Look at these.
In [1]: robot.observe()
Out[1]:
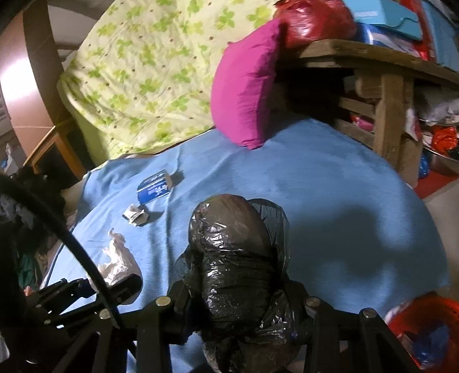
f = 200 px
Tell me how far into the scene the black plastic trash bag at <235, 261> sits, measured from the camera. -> 9.5cm.
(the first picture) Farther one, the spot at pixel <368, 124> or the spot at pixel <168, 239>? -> The spot at pixel <368, 124>.
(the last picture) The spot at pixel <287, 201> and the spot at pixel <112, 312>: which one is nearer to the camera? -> The spot at pixel <112, 312>.
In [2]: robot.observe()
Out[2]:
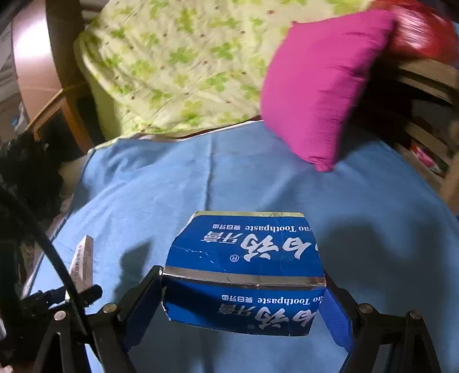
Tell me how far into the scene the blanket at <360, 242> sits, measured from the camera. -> 20.7cm.
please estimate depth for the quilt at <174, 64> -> 75.4cm.
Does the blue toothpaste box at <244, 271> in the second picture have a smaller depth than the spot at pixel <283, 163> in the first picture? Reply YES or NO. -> YES.
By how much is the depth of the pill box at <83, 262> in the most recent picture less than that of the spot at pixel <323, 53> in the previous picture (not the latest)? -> 12.3cm.
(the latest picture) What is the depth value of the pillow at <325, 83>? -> 28.4cm.
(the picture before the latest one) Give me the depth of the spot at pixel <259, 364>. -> 6.3cm.
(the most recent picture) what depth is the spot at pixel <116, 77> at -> 72.7cm.
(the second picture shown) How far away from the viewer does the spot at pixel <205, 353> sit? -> 14.3cm.
